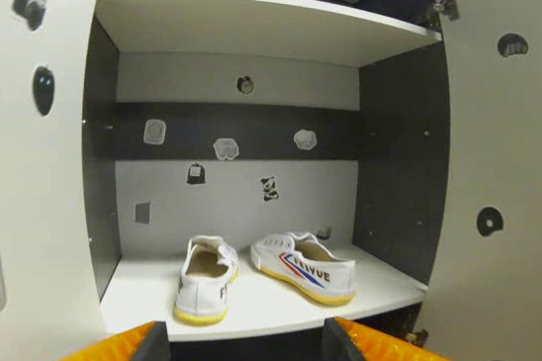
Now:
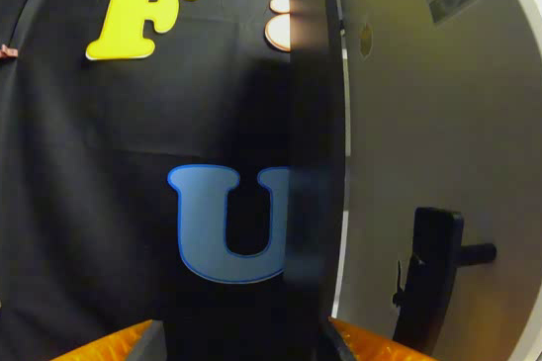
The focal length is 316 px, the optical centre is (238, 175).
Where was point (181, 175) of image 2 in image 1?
hidden
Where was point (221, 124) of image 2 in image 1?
hidden
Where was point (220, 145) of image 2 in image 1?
hidden
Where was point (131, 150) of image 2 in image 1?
out of view
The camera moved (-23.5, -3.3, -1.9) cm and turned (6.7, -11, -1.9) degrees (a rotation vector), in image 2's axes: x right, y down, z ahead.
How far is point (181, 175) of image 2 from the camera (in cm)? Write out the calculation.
Match in image 1: hidden, so can't triangulate
Depth: about 70.7 cm
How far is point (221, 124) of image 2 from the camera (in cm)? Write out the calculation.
Match in image 1: hidden, so can't triangulate
Depth: about 72.7 cm
